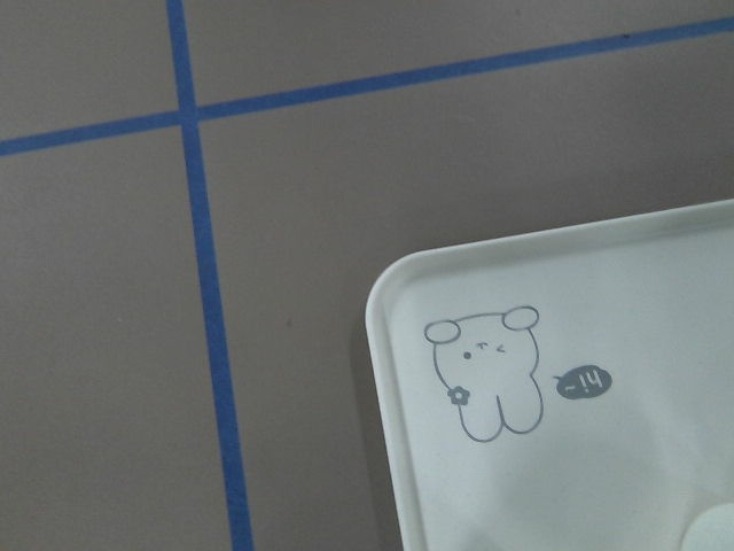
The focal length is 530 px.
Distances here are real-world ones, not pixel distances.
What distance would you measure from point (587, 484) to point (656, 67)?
243mm

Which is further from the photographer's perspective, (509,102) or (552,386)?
(509,102)

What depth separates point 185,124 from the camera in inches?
12.05

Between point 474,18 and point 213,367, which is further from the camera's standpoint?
point 474,18

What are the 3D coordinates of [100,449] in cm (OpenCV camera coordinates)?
(-13.2, 8.4, 26.3)

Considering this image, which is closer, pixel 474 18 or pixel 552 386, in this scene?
pixel 552 386

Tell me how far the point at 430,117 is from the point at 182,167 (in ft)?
0.471

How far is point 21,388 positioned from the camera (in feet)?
0.884

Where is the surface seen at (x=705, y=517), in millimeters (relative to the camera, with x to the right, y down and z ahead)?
(163, 115, 255)

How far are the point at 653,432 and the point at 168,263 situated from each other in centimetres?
26.4

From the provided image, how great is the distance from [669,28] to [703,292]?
16.6 centimetres

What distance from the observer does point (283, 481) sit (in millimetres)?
260

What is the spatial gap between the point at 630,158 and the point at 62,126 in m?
0.325

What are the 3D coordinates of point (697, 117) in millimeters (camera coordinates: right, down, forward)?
(192, -94, 310)

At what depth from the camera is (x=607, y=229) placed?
0.284 m

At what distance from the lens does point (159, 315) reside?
0.916ft

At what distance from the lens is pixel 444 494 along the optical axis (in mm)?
257

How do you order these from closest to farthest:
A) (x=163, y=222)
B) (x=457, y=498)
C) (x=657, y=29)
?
(x=457, y=498) < (x=163, y=222) < (x=657, y=29)

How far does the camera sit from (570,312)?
0.280 m

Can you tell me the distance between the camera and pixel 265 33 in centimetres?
32.1

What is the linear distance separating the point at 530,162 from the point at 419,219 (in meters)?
0.073

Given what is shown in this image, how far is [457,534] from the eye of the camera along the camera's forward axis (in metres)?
0.253

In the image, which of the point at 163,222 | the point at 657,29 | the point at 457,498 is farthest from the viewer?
the point at 657,29
